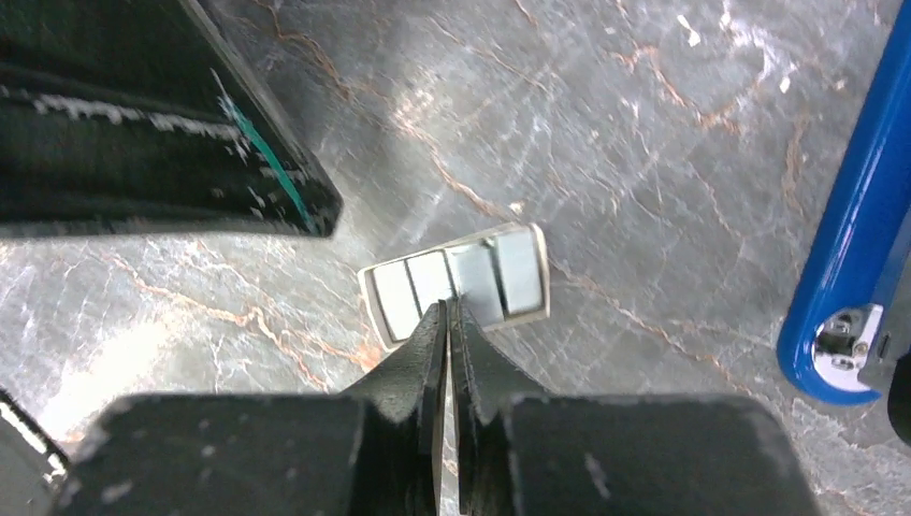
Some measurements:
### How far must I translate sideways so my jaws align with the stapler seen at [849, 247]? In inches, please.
In the left-right direction, the stapler seen at [849, 247] is displaced from the claw by 4.8 inches to the right.

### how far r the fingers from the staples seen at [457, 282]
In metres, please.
The straight-line distance between the gripper tips and the staples seen at [457, 282] is 0.011 metres.

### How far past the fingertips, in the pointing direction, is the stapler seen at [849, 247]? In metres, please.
Projected onto the approach axis, the distance from the fingertips to the stapler seen at [849, 247] comes to 0.010 metres.

